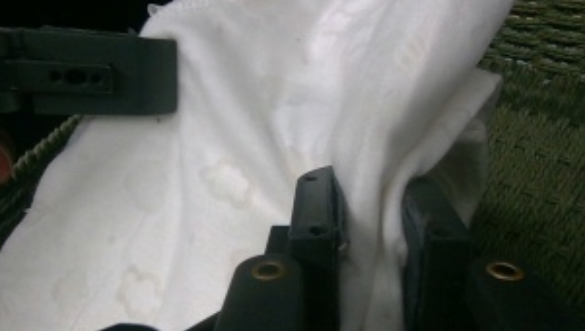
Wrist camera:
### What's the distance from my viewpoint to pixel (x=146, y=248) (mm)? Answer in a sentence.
The estimated depth of pixel (x=146, y=248) from the camera is 115 mm.

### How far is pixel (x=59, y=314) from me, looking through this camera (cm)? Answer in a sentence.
The camera sees pixel (x=59, y=314) at a depth of 11.8 cm.

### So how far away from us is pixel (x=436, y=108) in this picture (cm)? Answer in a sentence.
Measured from the camera, pixel (x=436, y=108) is 8.9 cm away.

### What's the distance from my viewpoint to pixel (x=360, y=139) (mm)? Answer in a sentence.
From where the picture was taken, pixel (x=360, y=139) is about 88 mm away.

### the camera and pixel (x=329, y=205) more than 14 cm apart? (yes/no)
no

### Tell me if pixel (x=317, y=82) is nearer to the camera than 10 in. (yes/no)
yes

